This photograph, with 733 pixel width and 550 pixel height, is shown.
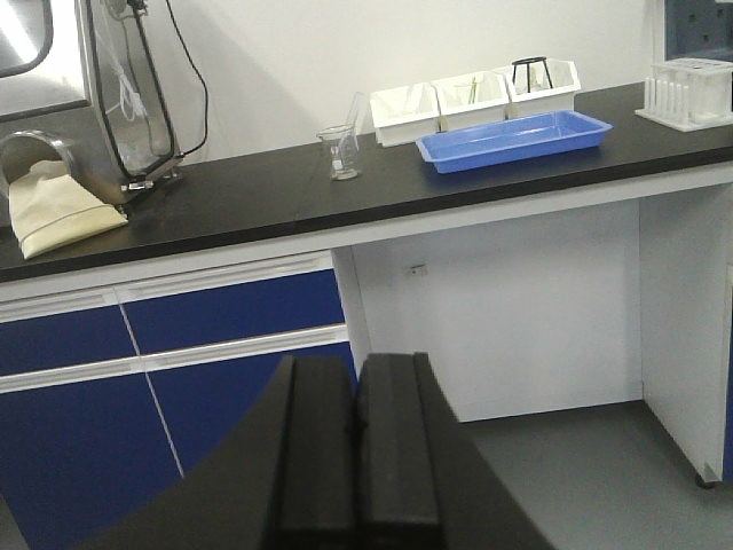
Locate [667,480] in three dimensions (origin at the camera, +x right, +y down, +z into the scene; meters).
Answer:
(0.691, 0.502, 1.245)

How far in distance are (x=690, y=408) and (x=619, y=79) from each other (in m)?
0.862

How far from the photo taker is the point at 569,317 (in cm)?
139.1

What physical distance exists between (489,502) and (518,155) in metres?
0.994

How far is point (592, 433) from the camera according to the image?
140.6cm

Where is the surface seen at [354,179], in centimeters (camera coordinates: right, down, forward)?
(0.6, -14.3, 112.8)

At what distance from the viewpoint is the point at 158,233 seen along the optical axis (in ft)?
3.374

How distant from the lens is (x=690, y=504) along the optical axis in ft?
3.854

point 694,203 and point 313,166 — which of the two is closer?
point 694,203

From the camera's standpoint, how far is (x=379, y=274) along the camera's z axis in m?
1.374

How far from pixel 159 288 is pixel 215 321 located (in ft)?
0.376

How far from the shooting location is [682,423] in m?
1.264

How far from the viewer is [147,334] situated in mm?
1043

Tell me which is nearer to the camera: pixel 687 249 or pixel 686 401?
pixel 687 249

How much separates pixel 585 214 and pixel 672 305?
10.31 inches

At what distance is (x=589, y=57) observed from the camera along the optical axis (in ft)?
4.988

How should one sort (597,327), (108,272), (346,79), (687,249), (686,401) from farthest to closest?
1. (346,79)
2. (597,327)
3. (686,401)
4. (687,249)
5. (108,272)

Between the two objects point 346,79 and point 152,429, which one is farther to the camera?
point 346,79

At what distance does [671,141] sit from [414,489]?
104.1 centimetres

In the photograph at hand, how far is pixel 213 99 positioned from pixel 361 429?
5.335ft

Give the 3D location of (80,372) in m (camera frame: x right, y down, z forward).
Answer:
(-0.508, 0.230, 1.074)

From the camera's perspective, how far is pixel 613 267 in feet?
4.399

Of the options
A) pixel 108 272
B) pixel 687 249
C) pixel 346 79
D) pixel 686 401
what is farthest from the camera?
pixel 346 79
